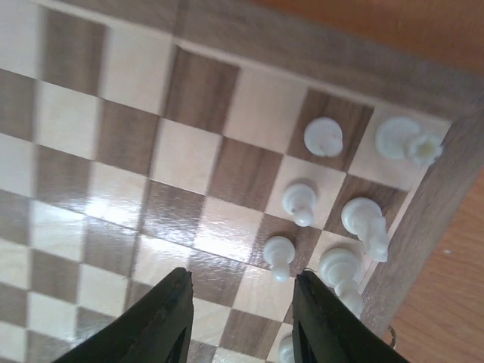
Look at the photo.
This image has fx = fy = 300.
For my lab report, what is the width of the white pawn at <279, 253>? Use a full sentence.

The breadth of the white pawn at <279, 253> is about 1.5 centimeters.

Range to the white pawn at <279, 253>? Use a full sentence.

The depth of the white pawn at <279, 253> is 14.4 centimeters.

